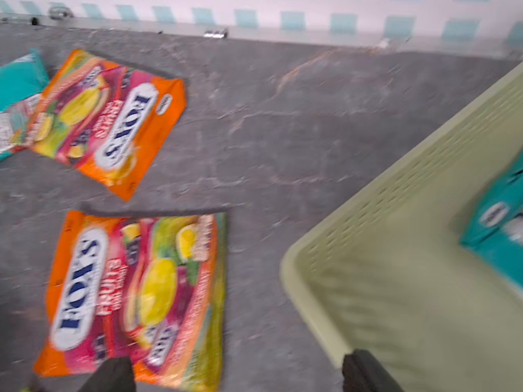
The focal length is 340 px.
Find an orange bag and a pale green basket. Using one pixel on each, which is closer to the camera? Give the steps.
Orange bag: pixel (106, 114), depth ≈ 37.3 cm
Pale green basket: pixel (389, 291), depth ≈ 26.2 cm
Comparison: 26.2 < 37.3
Closer: pale green basket
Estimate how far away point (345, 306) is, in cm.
26.6
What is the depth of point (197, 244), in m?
0.297
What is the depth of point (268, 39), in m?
0.431
